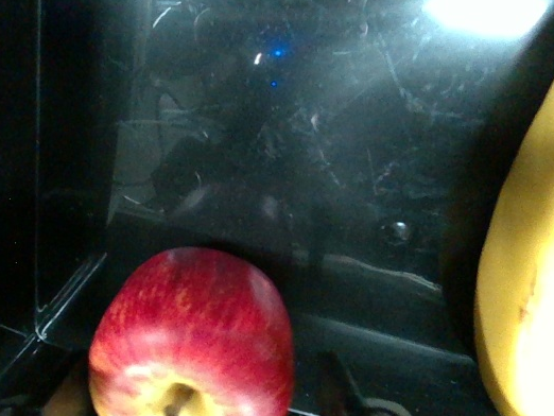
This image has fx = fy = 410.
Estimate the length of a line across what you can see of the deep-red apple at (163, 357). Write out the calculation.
True span ≈ 6.8 cm
Edges: (88, 357), (293, 357)
Span in pixels = 293 - 88 = 205 px
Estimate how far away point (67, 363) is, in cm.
13.9
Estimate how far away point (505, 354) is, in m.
0.140
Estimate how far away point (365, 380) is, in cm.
19.4
